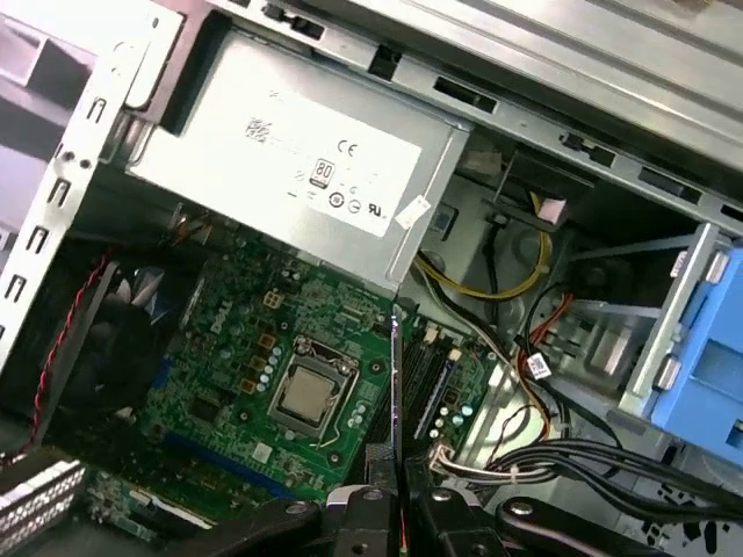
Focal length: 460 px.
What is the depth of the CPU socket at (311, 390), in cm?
34.2
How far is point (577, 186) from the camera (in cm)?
19.7
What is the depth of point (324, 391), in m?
0.337
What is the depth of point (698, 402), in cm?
18.3
